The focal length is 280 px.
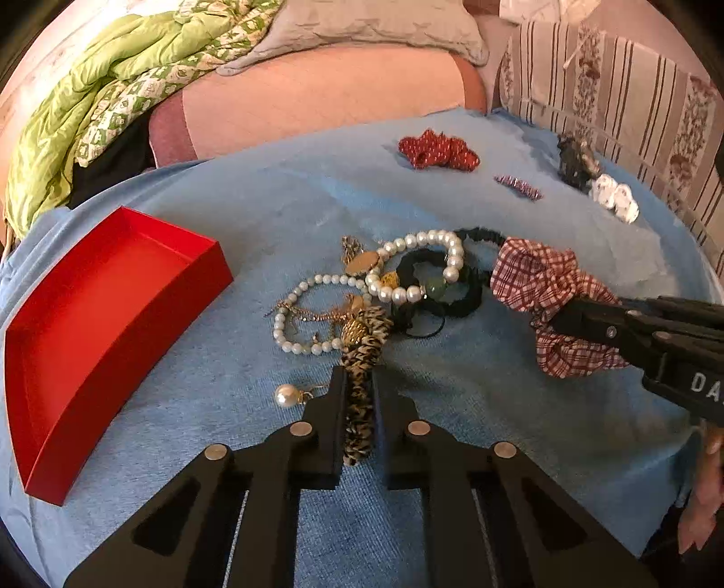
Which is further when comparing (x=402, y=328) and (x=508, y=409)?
(x=402, y=328)

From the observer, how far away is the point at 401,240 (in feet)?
0.658

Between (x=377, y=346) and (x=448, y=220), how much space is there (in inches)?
5.91

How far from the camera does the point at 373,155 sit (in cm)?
33.1

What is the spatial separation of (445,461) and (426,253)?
0.485ft

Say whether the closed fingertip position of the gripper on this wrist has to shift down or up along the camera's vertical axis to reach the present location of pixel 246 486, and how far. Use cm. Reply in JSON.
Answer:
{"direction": "down", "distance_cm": 1.8}

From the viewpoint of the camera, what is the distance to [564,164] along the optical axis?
0.306 meters

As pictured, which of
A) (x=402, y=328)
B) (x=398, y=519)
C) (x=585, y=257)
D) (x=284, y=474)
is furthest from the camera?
(x=585, y=257)

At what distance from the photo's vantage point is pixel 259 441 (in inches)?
4.53

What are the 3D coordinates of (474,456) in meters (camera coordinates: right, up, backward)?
(0.033, -0.045, -0.068)

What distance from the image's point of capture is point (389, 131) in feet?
1.361

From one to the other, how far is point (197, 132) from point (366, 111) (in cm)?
34.7

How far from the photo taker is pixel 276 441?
71mm

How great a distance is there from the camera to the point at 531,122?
1.616 ft

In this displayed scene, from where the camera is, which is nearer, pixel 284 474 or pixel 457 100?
pixel 284 474

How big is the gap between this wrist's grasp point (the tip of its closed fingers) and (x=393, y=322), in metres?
0.039

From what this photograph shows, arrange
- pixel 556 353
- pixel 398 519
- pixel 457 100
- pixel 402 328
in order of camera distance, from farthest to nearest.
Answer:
pixel 457 100, pixel 402 328, pixel 556 353, pixel 398 519

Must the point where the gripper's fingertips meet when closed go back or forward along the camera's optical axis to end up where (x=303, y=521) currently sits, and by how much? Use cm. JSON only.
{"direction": "back", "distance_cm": 4.0}

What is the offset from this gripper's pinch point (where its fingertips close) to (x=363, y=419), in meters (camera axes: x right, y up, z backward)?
(0.001, -0.012, 0.025)

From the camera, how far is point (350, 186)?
10.69 inches

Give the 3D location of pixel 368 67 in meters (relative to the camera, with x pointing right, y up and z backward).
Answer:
(0.016, 0.499, -0.435)

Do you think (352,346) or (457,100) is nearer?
(352,346)

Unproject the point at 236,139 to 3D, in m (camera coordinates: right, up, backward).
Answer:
(-0.239, 0.317, -0.434)

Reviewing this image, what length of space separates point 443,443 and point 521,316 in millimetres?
122

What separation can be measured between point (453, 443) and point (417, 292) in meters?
0.097

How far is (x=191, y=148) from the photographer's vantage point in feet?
1.342

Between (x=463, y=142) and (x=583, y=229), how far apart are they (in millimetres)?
182
